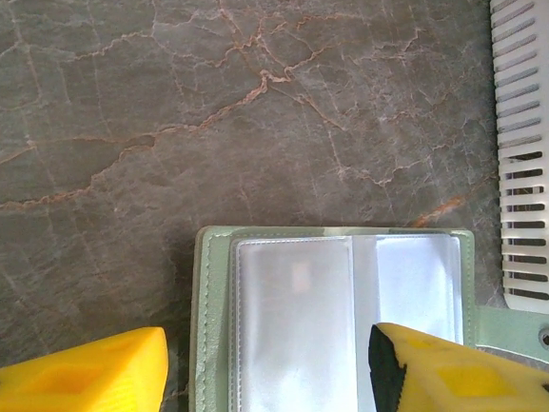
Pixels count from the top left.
From where this photo was taken, how far away is the green wallet located at column 323, row 319? Answer in m.
It's about 0.139 metres away.
what is distance of the spot at pixel column 256, row 305 to the camera
Answer in m.
Maybe 0.126 metres.
Compute the depth of the spot at pixel column 371, row 193 in camera coordinates. Answer in m.
0.179 metres from the camera.
Depth of the spot at pixel column 140, row 361 from the viewer? Answer in m.
The spot at pixel column 140, row 361 sits about 0.078 metres away.
Compared with the spot at pixel column 426, row 30, is the spot at pixel column 209, row 402 farther from the camera?
No
Please compute the straight-line distance between the green wallet located at column 323, row 319 and the spot at pixel column 209, row 402. Answer in m.
0.049 metres or so.
